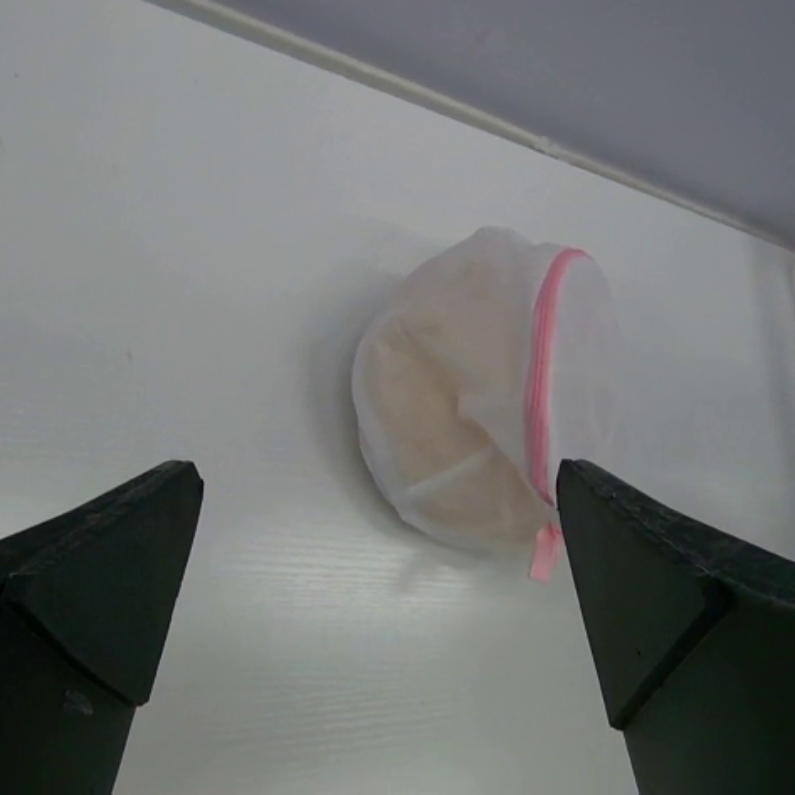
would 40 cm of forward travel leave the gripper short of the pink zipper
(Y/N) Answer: N
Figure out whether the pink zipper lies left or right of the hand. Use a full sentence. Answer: To line up with the pink zipper, the gripper must shift right.
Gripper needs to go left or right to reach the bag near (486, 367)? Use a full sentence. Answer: With respect to the fingers, the bag is located on the right.
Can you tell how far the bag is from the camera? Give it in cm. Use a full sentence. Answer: The bag has a depth from the camera of 32.7 cm.
